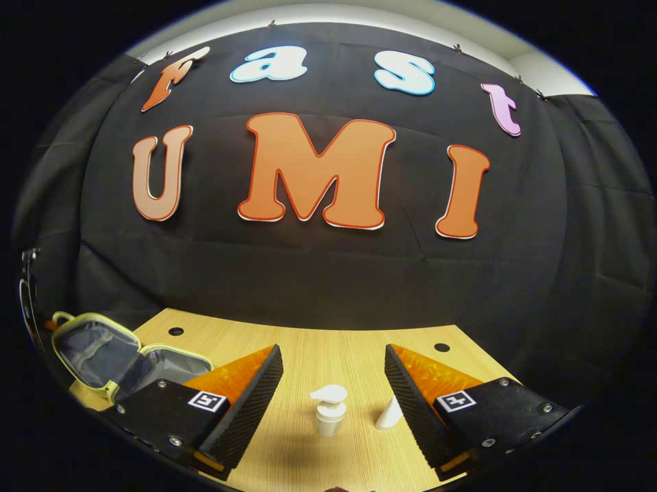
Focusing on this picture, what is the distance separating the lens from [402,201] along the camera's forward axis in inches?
21.07

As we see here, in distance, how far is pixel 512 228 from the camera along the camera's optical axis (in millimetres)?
566

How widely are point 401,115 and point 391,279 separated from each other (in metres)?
0.521

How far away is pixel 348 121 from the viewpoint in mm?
465

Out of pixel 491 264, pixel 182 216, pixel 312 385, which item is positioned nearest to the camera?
pixel 312 385

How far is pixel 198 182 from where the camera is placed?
492mm

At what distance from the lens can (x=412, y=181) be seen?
519mm

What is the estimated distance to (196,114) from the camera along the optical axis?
1.404 feet

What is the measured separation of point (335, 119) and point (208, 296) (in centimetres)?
68.5

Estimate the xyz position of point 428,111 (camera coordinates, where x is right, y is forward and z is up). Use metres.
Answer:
(0.275, 0.453, 0.426)

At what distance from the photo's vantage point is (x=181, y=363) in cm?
36.6

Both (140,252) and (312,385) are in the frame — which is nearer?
(312,385)

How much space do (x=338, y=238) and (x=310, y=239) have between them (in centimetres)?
7.2

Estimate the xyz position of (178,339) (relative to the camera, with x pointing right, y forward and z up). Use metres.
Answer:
(-0.465, 0.503, -0.322)

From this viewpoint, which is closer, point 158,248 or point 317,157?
point 317,157

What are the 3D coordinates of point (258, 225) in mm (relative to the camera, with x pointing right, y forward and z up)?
(-179, 543, 59)

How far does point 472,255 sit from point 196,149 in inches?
35.01

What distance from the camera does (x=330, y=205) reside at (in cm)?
53.1

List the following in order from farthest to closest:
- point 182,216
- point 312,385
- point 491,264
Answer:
point 491,264 > point 182,216 > point 312,385

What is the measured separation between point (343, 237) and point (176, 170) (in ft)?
1.689

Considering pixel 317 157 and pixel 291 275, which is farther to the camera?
pixel 291 275

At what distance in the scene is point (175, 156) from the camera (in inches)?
17.93

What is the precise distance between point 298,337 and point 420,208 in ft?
1.816
